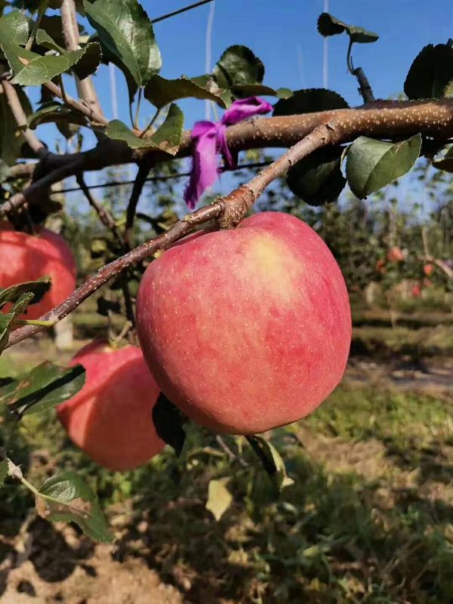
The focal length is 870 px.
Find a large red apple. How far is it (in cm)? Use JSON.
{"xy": [245, 324], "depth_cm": 33.1}
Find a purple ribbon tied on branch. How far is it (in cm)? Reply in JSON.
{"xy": [216, 145], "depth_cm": 40.8}
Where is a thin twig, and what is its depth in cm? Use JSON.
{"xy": [183, 227], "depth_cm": 31.2}
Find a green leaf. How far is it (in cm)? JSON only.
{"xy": [177, 91], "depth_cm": 39.2}
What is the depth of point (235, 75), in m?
0.456
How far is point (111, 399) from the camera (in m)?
0.529
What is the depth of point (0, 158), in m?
0.532
